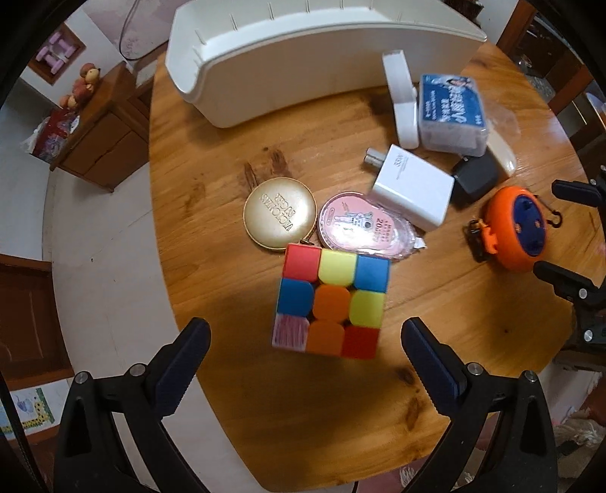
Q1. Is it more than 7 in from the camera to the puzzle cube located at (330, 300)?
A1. no

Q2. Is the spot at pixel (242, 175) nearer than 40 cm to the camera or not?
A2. yes

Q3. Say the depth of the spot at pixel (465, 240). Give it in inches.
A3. roughly 6.3 in

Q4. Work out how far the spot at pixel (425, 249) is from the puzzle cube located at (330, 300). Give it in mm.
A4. roughly 99 mm

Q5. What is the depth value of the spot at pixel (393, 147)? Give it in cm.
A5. roughly 14.8 cm

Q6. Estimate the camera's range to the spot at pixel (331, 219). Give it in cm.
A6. roughly 15.4 cm

